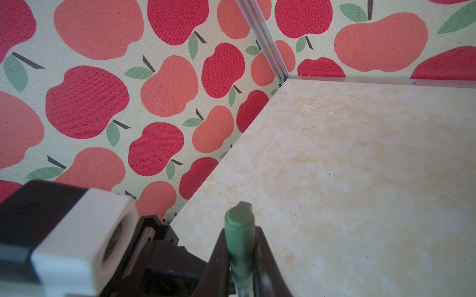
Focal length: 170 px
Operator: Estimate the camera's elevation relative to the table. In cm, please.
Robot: 36.2
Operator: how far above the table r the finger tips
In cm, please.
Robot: 27.8
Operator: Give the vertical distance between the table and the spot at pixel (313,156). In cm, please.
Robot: 0.0
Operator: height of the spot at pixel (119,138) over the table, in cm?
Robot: 28.0
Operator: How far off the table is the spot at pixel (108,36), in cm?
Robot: 44.6
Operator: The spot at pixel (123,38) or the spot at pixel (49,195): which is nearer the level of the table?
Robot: spot at pixel (49,195)
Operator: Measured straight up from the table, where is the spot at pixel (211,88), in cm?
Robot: 17.7
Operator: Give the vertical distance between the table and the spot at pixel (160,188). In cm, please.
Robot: 8.1
